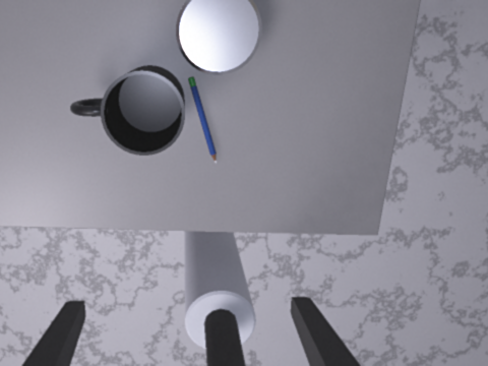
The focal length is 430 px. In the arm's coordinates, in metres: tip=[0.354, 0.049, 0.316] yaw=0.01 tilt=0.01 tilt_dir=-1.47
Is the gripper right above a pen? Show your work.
Pen: pixel (202, 117)
Going straight down, the gripper lands at: (184, 107)
Offset right in the picture ≈ 0.021 m
Offset up in the picture ≈ -0.010 m
Picture right, in the arm's axes = (cos(yaw), sin(yaw)) = (cos(0.01), sin(0.01)) = (1.000, 0.010)
Picture up, in the arm's axes = (-sin(yaw), cos(yaw)) = (-0.010, 1.000)
Move = offset right * picture right + offset up * picture up = 0.021 * (1.000, 0.010) + (-0.010) * (-0.010, 1.000) = (0.021, -0.010) m
Goal = tip + move = (0.354, 0.049) + (0.021, -0.010) = (0.375, 0.039) m
Distance to move = sqrt(0.021^2 + (-0.010)^2) = 0.023 m
Lined up (within 0.02 m)? 0.023 >= 0.02, so no
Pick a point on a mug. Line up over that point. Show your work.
Mug: pixel (139, 110)
Going straight down, the gripper lands at: (184, 107)
Offset right in the picture ≈ -0.049 m
Offset up in the picture ≈ -0.002 m
Picture right, in the arm's axes = (cos(yaw), sin(yaw)) = (cos(0.01), sin(0.01)) = (1.000, 0.010)
Picture up, in the arm's axes = (-sin(yaw), cos(yaw)) = (-0.010, 1.000)
Move = offset right * picture right + offset up * picture up = -0.049 * (1.000, 0.010) + (-0.002) * (-0.010, 1.000) = (-0.049, -0.002) m
Goal = tip + move = (0.354, 0.049) + (-0.049, -0.002) = (0.305, 0.047) m
Distance to move = sqrt((-0.049)^2 + (-0.002)^2) = 0.049 m
Lined up before moving (within 0.02 m)? 0.049 >= 0.02, so no
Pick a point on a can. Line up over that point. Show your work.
Can: pixel (219, 34)
Going straight down, the gripper lands at: (184, 107)
Offset right in the picture ≈ 0.036 m
Offset up in the picture ≈ 0.077 m
Picture right, in the arm's axes = (cos(yaw), sin(yaw)) = (cos(0.01), sin(0.01)) = (1.000, 0.010)
Picture up, in the arm's axes = (-sin(yaw), cos(yaw)) = (-0.010, 1.000)
Move = offset right * picture right + offset up * picture up = 0.036 * (1.000, 0.010) + 0.077 * (-0.010, 1.000) = (0.035, 0.077) m
Goal = tip + move = (0.354, 0.049) + (0.035, 0.077) = (0.389, 0.126) m
Distance to move = sqrt(0.035^2 + 0.077^2) = 0.085 m
Lined up before moving (within 0.02 m)? 0.085 >= 0.02, so no
